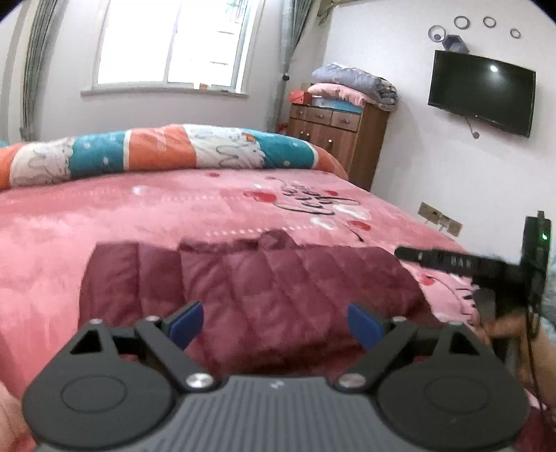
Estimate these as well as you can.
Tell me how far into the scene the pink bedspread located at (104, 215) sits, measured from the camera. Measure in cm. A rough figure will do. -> 45 cm.
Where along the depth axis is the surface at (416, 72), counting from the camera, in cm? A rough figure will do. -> 126 cm.
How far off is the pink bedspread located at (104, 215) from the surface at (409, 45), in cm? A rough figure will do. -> 197 cm.
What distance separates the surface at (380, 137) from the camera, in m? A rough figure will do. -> 1.61 m.
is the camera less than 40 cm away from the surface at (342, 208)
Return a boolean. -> False
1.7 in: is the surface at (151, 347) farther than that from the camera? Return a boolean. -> True
